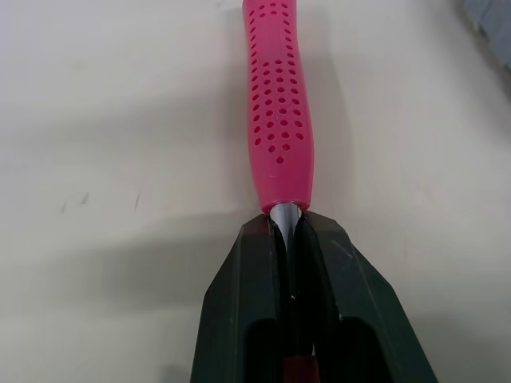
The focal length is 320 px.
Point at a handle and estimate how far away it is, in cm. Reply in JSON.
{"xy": [281, 148], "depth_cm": 9.5}
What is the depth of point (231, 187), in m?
0.109
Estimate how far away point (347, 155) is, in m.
0.113
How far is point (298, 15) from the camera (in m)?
0.146
